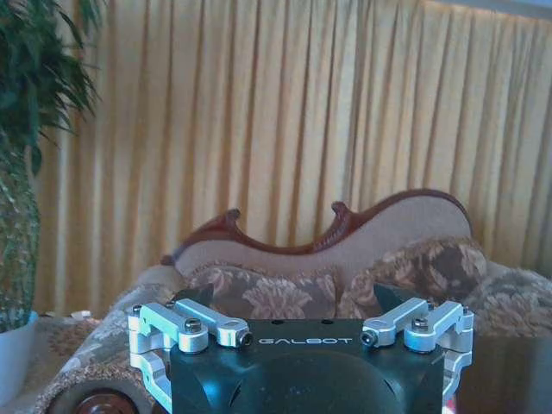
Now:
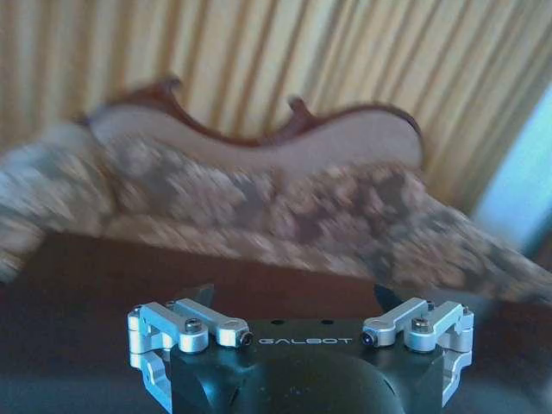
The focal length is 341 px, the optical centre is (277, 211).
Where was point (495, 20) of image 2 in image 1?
[496, 96]
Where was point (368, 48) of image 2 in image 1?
[390, 147]
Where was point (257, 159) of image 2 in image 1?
[315, 263]
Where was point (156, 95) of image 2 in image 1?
[220, 226]
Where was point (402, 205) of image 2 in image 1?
[466, 277]
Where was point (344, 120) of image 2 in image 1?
[385, 211]
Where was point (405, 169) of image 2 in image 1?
[458, 242]
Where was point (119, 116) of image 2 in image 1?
[195, 250]
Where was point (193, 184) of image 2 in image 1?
[264, 295]
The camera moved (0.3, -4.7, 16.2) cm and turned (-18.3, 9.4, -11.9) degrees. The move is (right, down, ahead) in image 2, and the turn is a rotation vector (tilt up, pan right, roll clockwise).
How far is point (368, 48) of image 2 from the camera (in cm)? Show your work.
Match in image 1: (390, 147)
Lens distortion: small
Corrected for the turn = (390, 147) rotated by (18.3, -9.4, 11.9) degrees = (362, 51)
Parallax in x = 362 - 368 = -6 px, too small to triangulate
Depth by eye ≈ 209.5 cm
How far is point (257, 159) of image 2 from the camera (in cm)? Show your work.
Match in image 1: (315, 263)
Lens distortion: small
Corrected for the turn = (315, 263) rotated by (18.3, -9.4, 11.9) degrees = (259, 155)
Parallax in y = 155 - 159 = -4 px, too small to triangulate
Depth by eye ≈ 158.9 cm
